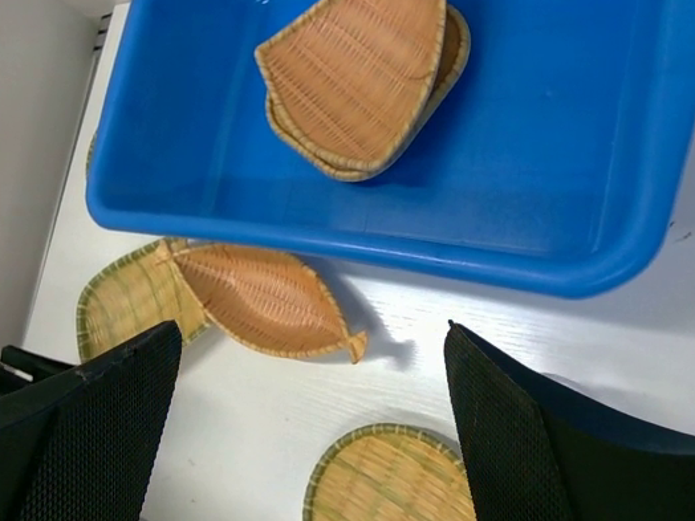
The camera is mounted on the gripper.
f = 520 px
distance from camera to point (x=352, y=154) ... 49 centimeters
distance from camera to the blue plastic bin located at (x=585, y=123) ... 44 centimeters
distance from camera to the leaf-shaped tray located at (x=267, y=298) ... 56 centimeters
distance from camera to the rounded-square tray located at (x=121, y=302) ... 65 centimeters
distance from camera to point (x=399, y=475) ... 45 centimeters
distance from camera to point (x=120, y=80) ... 53 centimeters
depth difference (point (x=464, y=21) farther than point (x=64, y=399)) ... 39 centimeters
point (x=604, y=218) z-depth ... 42 centimeters
